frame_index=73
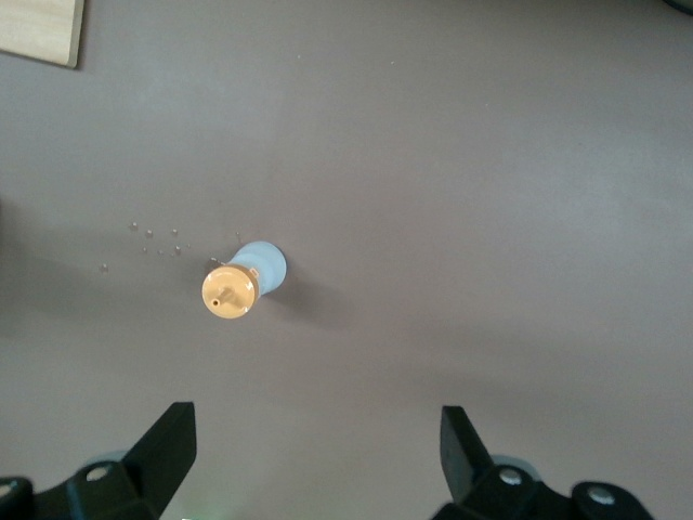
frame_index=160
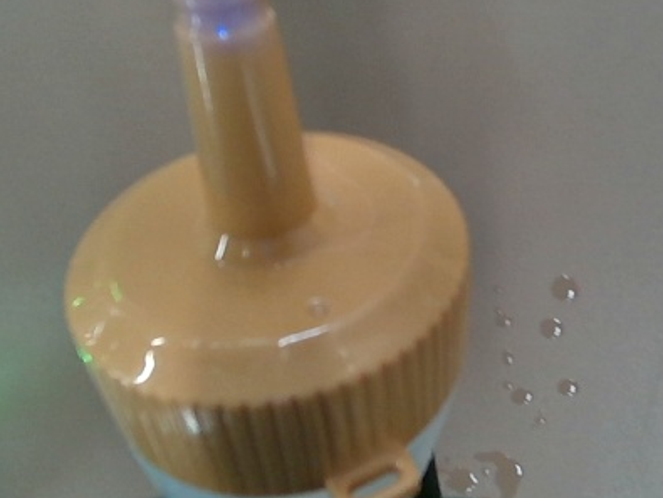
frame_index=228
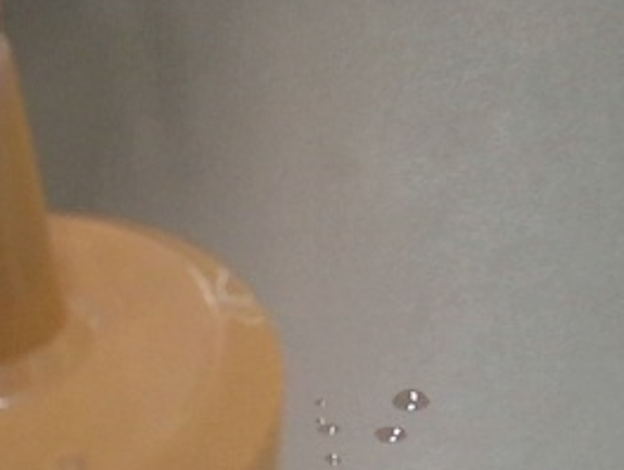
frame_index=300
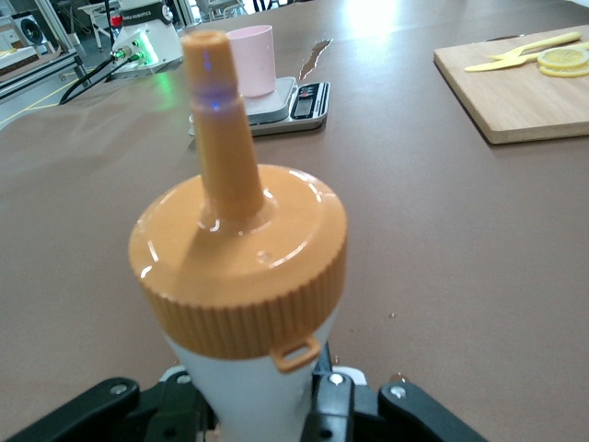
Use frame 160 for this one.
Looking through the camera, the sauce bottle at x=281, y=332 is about 67 millimetres away.
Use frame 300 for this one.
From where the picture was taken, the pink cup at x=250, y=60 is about 487 millimetres away.
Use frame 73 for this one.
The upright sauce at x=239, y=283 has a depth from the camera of 408 millimetres.
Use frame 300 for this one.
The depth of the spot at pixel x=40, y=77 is 1581 millimetres.
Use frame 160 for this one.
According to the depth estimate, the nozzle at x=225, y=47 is 250 millimetres from the camera.
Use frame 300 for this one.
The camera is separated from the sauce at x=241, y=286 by 70 millimetres.
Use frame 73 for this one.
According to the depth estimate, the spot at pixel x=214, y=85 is 534 millimetres from the camera.
